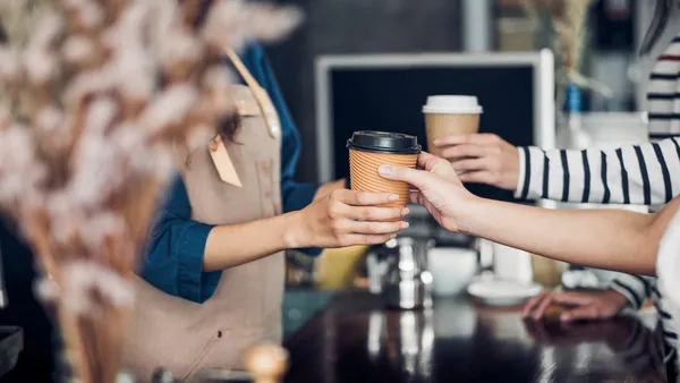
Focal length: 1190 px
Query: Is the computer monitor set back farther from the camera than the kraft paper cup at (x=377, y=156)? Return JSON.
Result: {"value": true}
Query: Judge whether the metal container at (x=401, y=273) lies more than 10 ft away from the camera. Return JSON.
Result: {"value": false}
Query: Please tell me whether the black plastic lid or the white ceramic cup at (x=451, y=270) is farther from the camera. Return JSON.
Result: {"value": "white ceramic cup"}
